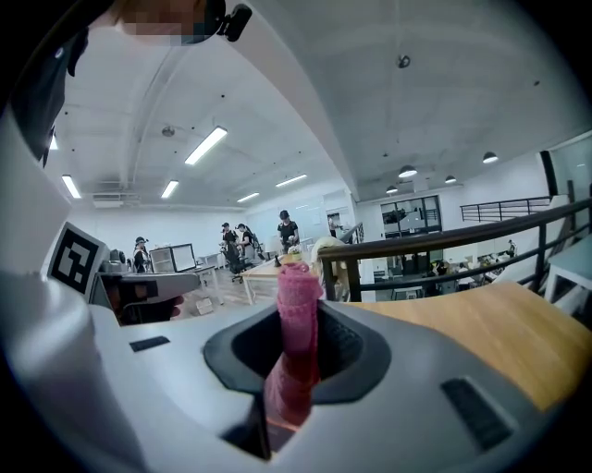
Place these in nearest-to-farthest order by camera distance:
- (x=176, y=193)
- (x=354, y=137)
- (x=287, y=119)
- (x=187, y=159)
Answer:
(x=187, y=159)
(x=287, y=119)
(x=354, y=137)
(x=176, y=193)

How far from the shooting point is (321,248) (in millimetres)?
787

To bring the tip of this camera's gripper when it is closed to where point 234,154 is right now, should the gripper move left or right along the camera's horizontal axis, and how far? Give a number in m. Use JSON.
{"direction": "left", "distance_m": 1.929}

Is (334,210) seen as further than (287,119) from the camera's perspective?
Yes

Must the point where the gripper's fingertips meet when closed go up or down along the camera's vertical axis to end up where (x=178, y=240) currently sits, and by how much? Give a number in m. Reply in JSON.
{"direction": "down", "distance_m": 0.311}

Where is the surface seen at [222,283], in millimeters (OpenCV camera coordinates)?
(-2234, 1495, 3457)

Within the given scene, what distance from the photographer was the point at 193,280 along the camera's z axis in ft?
0.518

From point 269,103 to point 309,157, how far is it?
243.0cm

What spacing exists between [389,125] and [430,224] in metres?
4.583

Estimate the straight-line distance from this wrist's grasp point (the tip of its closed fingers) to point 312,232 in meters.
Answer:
5.182

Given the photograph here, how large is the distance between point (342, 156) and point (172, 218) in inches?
220.60

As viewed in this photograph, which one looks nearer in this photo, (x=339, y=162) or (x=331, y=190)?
(x=339, y=162)

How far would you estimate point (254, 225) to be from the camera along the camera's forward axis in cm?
564.3

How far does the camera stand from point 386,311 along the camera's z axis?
46.9 cm

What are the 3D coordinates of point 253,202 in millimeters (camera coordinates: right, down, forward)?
(-2093, -1213, 5826)

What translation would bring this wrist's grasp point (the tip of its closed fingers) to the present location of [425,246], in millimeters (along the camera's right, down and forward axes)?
(588, 22, 417)

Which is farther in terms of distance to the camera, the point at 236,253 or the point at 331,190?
the point at 331,190

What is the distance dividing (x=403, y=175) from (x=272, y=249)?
156.70 inches

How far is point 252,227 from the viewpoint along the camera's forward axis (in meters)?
5.618

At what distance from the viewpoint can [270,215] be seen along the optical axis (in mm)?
5611

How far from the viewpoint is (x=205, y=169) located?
12.251 ft

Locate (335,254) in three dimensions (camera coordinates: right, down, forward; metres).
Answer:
(0.183, 0.132, 0.733)

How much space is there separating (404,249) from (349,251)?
276 millimetres

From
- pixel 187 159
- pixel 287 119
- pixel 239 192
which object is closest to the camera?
pixel 187 159

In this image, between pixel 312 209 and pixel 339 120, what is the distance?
126.96 inches

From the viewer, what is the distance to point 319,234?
16.986 ft

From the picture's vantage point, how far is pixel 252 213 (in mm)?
5769
